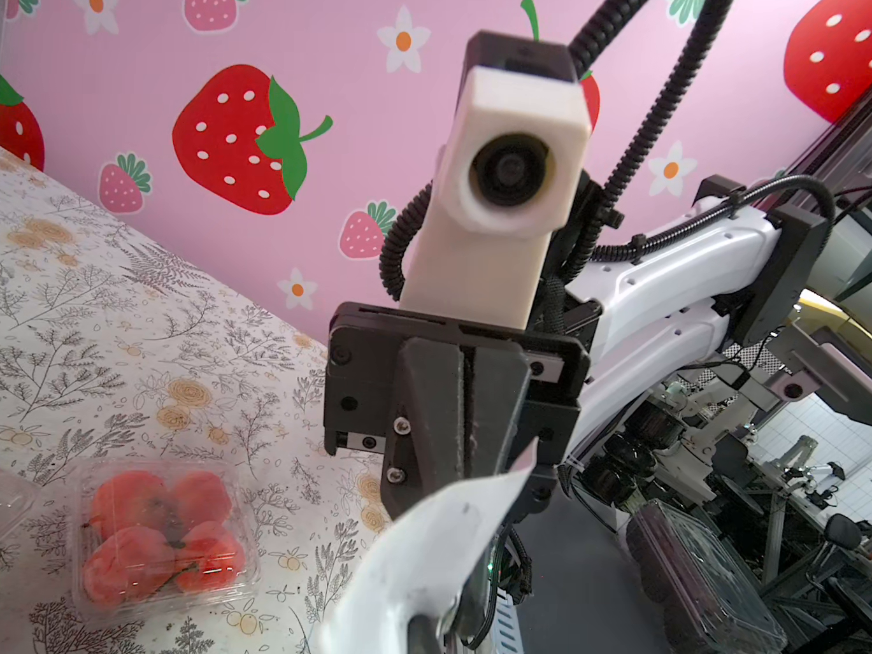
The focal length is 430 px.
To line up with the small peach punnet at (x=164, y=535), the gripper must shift left.
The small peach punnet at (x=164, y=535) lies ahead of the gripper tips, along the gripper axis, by 12.6cm.
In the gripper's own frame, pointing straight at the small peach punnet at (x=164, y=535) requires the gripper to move down.
